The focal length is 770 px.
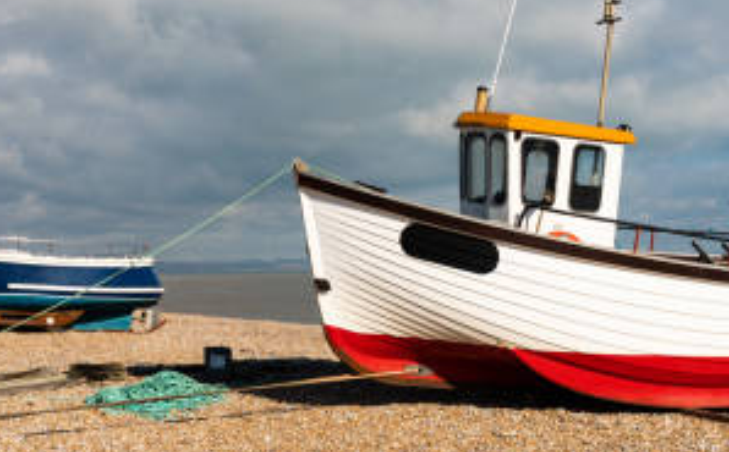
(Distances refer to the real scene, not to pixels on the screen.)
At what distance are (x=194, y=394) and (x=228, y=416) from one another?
121 centimetres

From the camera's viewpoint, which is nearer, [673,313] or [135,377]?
[673,313]

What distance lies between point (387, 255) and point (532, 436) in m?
3.04

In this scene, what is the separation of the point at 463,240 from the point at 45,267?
15.4m

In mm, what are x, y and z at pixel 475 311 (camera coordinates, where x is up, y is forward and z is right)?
(-1190, 10854, 1541)

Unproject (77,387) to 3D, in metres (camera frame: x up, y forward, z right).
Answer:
(-2.80, 13.41, -4.99)

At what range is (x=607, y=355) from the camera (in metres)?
11.2

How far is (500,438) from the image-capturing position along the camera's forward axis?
10.1 m

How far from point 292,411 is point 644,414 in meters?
5.29

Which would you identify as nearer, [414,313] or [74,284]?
[414,313]

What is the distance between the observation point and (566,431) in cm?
1059

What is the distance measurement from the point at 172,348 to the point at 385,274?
35.2ft

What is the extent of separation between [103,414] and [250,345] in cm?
936

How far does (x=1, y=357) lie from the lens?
17641 millimetres

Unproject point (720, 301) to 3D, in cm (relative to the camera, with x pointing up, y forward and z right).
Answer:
(-110, 1145, 518)

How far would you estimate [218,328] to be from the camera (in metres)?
26.5

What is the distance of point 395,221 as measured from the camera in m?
10.7

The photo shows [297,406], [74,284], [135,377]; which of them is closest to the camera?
[297,406]

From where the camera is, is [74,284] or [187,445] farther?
[74,284]

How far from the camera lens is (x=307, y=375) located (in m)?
15.1

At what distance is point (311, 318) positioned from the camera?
38.1 meters

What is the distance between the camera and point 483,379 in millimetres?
11449

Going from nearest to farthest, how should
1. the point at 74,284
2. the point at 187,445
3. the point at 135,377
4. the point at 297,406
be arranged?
the point at 187,445
the point at 297,406
the point at 135,377
the point at 74,284
